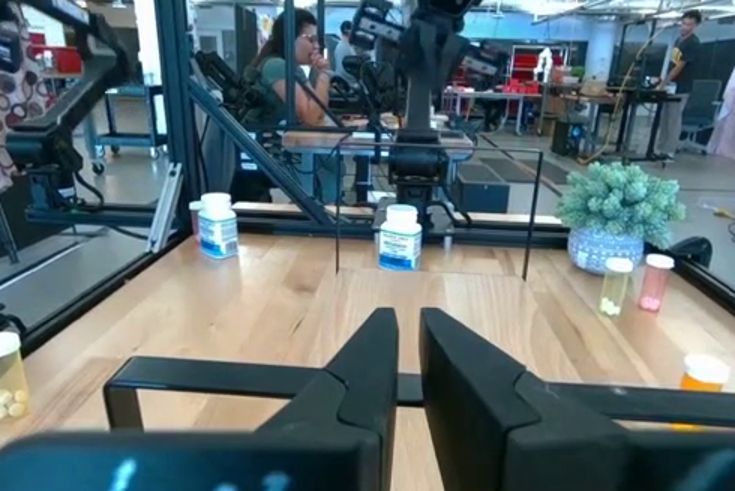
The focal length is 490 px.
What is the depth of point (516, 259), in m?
0.711
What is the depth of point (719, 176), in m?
4.079
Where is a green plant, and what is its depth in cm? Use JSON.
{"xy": [620, 201], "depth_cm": 60.2}
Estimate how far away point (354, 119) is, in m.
2.396
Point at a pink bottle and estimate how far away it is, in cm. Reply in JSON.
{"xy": [660, 263], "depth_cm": 53.6}
